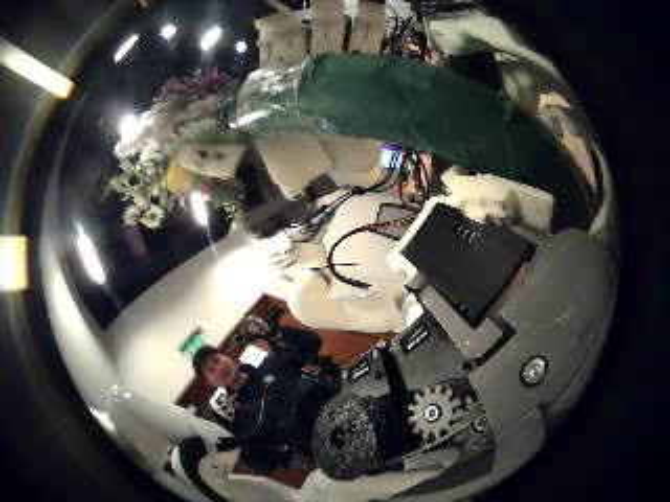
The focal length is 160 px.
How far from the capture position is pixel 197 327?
4.327 ft

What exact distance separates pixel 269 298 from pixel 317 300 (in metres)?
1.75

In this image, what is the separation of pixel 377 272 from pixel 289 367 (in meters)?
1.62

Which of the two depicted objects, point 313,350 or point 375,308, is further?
point 313,350

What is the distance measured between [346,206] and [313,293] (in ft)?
7.47

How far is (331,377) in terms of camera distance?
1.944 ft

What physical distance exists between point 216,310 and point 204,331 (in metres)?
0.29

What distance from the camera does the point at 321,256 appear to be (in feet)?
1.44

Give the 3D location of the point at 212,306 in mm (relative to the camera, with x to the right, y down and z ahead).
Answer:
(-1418, 711, 1564)

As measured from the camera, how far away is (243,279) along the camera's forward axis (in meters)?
1.99

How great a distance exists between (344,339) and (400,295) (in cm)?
147.4

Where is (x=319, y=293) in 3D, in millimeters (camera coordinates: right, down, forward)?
(-28, 115, 385)

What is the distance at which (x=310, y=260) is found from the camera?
43.5cm

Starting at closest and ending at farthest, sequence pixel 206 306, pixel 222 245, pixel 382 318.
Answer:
pixel 382 318
pixel 206 306
pixel 222 245

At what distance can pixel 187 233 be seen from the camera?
2.09 metres

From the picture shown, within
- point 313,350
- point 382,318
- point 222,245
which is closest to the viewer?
point 382,318

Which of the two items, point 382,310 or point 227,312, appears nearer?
point 382,310

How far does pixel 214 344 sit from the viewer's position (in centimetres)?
126.5

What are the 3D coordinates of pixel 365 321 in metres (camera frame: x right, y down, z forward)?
(0.083, 0.175, 0.352)

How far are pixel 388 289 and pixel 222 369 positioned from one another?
2.529 ft

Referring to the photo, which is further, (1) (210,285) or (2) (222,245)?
(2) (222,245)

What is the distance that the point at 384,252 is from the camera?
216.8 centimetres

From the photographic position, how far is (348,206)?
250.0 centimetres
